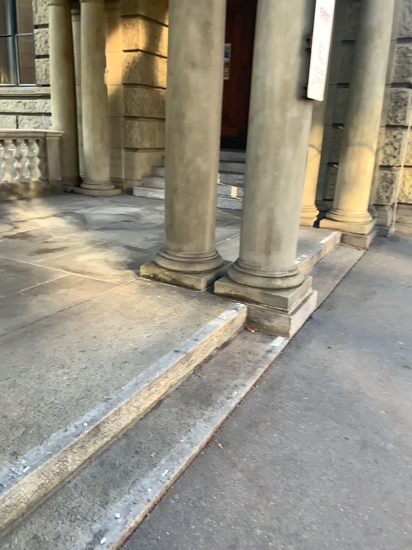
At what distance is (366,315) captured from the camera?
3.61 meters

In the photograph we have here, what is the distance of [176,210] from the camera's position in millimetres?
3482

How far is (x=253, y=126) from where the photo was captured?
10.1ft

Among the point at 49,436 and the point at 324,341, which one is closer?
the point at 49,436

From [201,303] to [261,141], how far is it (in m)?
1.17

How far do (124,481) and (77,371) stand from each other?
0.64 m

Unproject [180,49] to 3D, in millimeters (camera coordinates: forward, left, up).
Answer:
(3121, 170, 1499)

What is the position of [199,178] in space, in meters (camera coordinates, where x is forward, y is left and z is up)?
(3.40, 0.04, 0.67)

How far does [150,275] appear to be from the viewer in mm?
3547

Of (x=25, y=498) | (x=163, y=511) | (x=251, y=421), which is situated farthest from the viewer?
(x=251, y=421)

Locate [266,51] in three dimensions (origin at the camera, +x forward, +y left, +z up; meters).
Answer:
(2.89, -0.39, 1.38)

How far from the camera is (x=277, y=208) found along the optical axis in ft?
10.3

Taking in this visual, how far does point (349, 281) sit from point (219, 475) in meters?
2.84

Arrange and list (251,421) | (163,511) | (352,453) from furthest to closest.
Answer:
1. (251,421)
2. (352,453)
3. (163,511)

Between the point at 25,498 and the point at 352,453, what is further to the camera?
the point at 352,453

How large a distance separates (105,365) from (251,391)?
2.64 ft

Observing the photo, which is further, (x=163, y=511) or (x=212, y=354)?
(x=212, y=354)

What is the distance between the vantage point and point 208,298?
3.31m

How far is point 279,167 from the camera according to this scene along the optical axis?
120 inches

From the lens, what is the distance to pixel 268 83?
2945 mm

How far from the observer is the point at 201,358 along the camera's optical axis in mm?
2725

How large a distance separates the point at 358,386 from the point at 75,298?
1.91 m

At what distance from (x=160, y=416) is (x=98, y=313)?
0.97 m
